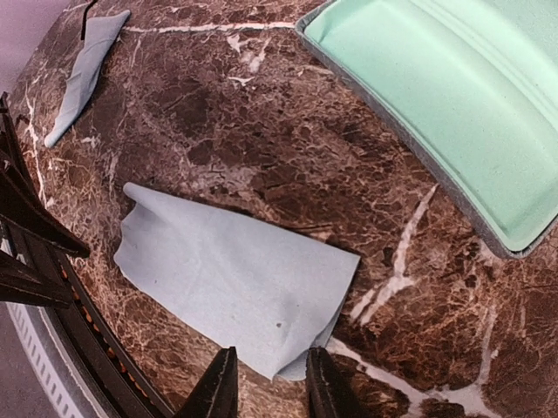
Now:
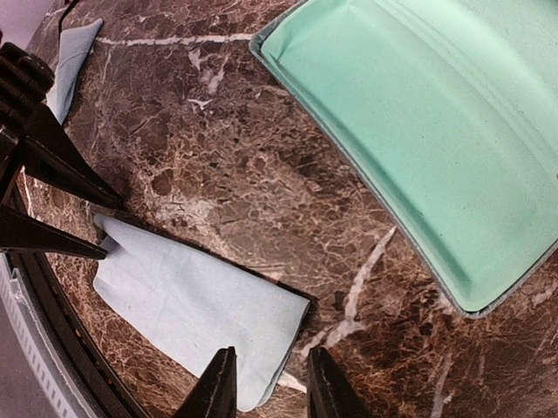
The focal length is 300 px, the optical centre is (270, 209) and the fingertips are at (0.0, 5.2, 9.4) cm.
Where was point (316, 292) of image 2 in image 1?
[365, 250]
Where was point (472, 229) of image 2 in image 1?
[503, 186]
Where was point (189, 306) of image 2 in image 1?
[230, 271]
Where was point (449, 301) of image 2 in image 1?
[491, 249]
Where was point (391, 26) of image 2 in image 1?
[421, 18]
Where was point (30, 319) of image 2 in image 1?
[33, 308]
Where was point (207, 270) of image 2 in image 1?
[250, 233]
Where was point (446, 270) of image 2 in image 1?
[488, 217]
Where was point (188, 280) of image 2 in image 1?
[231, 244]
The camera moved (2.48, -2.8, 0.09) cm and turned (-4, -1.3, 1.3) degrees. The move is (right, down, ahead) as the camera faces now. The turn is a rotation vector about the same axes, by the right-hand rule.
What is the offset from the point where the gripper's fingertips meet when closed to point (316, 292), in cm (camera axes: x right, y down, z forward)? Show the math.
In image 1: (365, 250)
Lens distortion: small
Without the rotation = (365, 250) rotated by (4, 1.3, -1.3) degrees = (373, 227)
Parallax in y = 227 − 292 = -65 px
Pixels from centre = 227 − 209 = 18 px
Depth = (focal length × move down − pixels from centre × move ahead) / parallax = (300 × (-2.8) − 18 × 0.09) / (-65) = (-840 − 1.62) / (-65) = -841.62 / (-65) = 12.9 cm
Right of the camera = (x − centre x) × depth / focal length = (316 − 270) × 12.9 / 300 = 2.0 cm
Down from the camera = (y − centre y) × depth / focal length = (292 − 209) × 12.9 / 300 = 3.6 cm
From the fingertips = (right, down, depth) − fingertips = (2.0, 3.6, 12.9) − (0.0, 5.2, 9.4) = (2.0, -1.6, 3.5) cm
Between the fingers? no
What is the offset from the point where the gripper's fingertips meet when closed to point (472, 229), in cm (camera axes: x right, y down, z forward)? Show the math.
In image 1: (503, 186)
Lens distortion: too large to triangulate
Estimated depth ≈ 10.1 cm
Right of the camera ≈ 8.1 cm
Down from the camera ≈ 0.8 cm
From the fingertips = (right, down, depth) − fingertips = (8.1, 0.8, 10.1) − (0.0, 5.2, 9.4) = (8.1, -4.4, 0.7) cm
Between the fingers? no
